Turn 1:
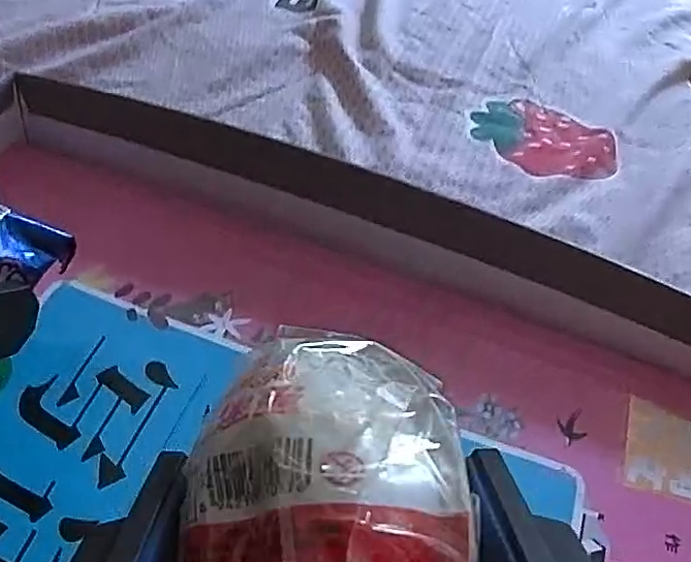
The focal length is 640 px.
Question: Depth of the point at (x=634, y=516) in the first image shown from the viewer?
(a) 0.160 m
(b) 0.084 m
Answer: a

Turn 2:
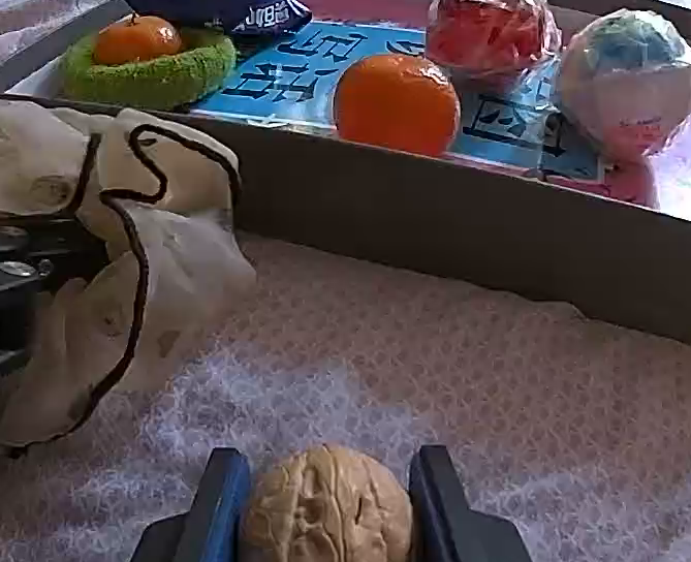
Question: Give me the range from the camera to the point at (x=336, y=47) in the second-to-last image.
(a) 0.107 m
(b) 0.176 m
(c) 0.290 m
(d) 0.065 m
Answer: c

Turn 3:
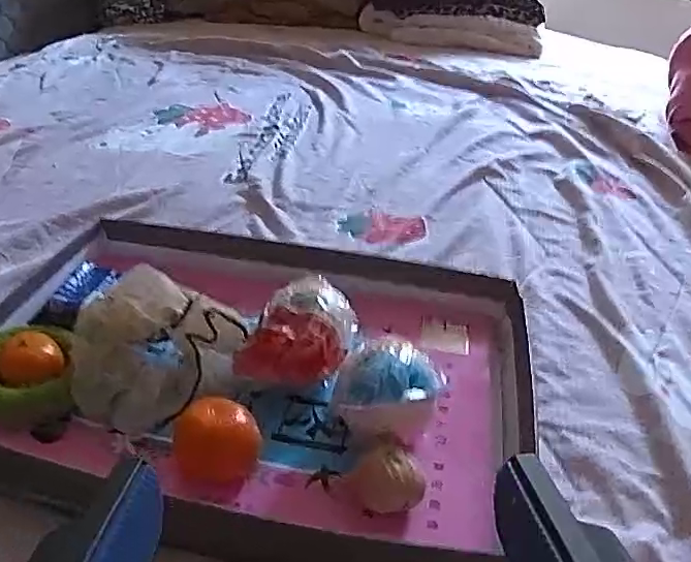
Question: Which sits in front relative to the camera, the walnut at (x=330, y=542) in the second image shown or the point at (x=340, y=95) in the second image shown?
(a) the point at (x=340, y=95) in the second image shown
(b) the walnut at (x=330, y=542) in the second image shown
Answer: b

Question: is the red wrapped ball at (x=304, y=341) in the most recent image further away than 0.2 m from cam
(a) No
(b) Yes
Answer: b

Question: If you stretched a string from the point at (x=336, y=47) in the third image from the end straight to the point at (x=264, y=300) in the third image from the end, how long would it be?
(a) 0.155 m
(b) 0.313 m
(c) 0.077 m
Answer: a

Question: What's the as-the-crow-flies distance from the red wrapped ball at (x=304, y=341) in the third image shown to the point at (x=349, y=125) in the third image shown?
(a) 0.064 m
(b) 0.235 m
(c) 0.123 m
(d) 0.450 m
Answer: d

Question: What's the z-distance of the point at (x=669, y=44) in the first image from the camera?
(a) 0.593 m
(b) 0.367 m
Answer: b

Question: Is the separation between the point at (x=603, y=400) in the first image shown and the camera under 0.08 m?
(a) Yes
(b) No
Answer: b

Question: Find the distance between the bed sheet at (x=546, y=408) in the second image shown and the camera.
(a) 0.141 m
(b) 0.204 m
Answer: a

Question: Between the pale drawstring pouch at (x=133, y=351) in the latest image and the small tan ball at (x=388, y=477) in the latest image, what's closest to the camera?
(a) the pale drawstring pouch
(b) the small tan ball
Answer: b

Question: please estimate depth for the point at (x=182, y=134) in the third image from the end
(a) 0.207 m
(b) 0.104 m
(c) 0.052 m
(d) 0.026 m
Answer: a

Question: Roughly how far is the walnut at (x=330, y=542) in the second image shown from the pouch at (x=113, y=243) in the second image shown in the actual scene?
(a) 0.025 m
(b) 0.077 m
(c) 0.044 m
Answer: b

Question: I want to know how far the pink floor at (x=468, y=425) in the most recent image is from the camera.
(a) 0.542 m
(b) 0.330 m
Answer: b

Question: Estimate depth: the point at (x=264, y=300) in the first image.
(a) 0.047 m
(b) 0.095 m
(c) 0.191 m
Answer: c

